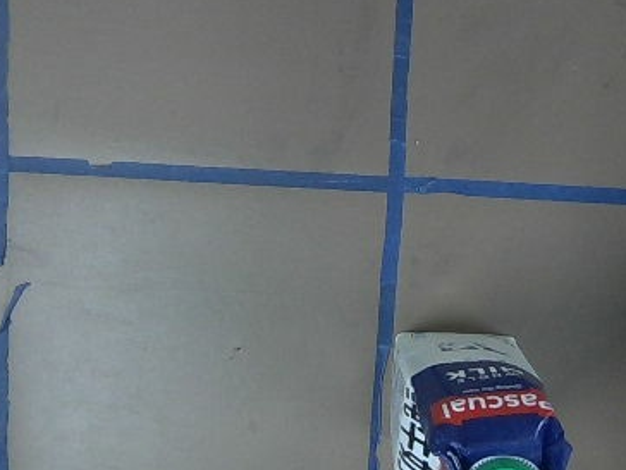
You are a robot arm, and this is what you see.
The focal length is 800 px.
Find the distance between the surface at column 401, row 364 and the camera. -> Approx. 44.7 centimetres.
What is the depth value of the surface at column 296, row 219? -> Approx. 49.8 centimetres.
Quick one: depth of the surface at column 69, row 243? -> Approx. 51.1 centimetres.
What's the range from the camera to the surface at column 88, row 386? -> Approx. 52.1 centimetres.
